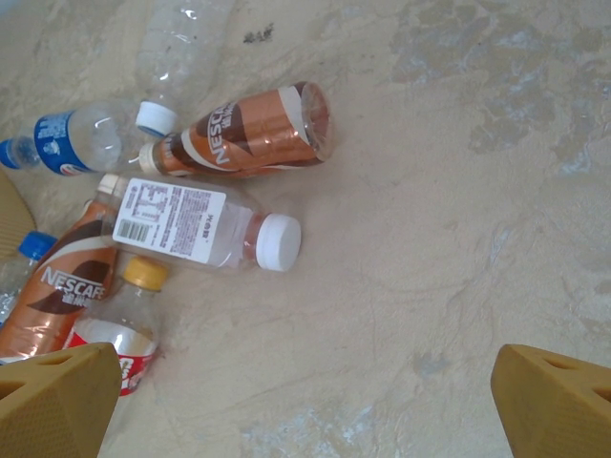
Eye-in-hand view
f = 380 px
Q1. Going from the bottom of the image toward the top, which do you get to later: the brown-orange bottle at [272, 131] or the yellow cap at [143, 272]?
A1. The brown-orange bottle

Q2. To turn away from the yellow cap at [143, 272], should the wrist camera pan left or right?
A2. Right

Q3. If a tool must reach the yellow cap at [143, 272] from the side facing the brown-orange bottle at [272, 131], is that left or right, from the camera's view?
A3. Right

